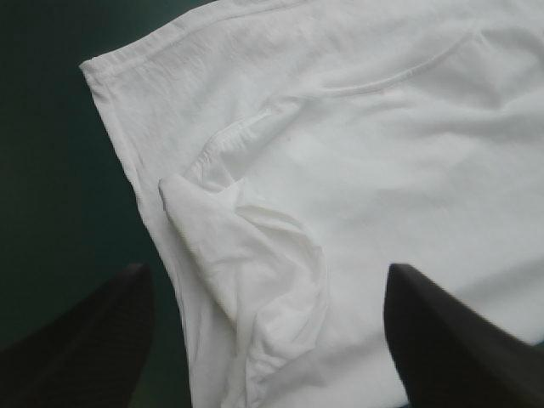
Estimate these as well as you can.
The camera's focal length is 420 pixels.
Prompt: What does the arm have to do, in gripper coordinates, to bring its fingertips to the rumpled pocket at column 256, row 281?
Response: left 8 millimetres / down 82 millimetres / forward 128 millimetres

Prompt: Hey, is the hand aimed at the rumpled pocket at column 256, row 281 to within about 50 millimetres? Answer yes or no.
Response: no

